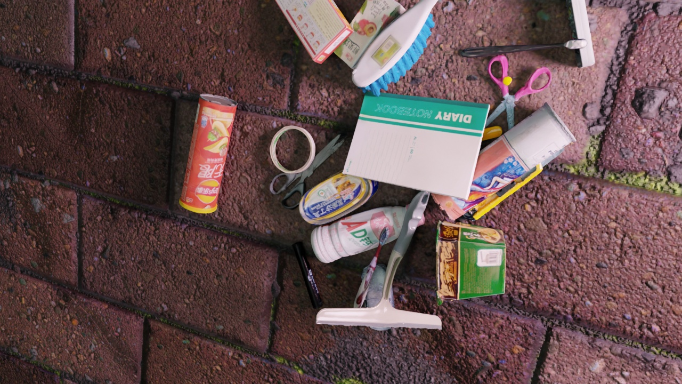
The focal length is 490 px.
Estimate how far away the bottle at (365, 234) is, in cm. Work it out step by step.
Edges: (311, 248), (403, 218)
Real span across the view ≈ 16.8 cm
Span in pixels = √((403 - 311)² + (248 - 218)²) = 97 px
Depth = focal length × real span / span in pixels = 490 × 16.8 / 97 = 84.9 cm
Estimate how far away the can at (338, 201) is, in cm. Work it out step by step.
Edges: (302, 218), (376, 181)
Real span across the view ≈ 14.5 cm
Span in pixels = √((376 - 302)² + (218 - 181)²) = 83 px
Depth = focal length × real span / span in pixels = 490 × 14.5 / 83 = 85.6 cm
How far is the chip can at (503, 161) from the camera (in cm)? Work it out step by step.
Edges: (441, 209), (563, 121)
Real span across the view ≈ 22.9 cm
Span in pixels = √((563 - 441)² + (209 - 121)²) = 150 px
Depth = focal length × real span / span in pixels = 490 × 22.9 / 150 = 74.8 cm
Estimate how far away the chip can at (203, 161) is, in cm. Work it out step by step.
Edges: (220, 96), (197, 213)
Real span across the view ≈ 22.4 cm
Span in pixels = √((220 - 197)² + (213 - 96)²) = 119 px
Depth = focal length × real span / span in pixels = 490 × 22.4 / 119 = 92.2 cm
